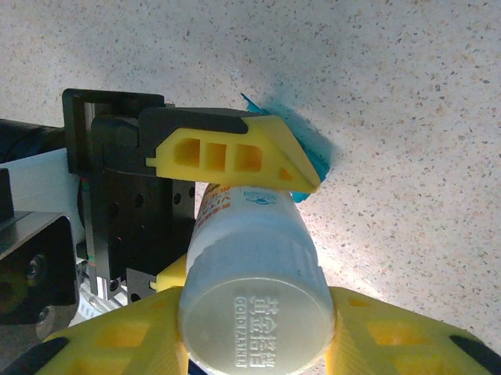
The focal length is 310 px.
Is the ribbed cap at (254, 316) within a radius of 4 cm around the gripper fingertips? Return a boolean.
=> True
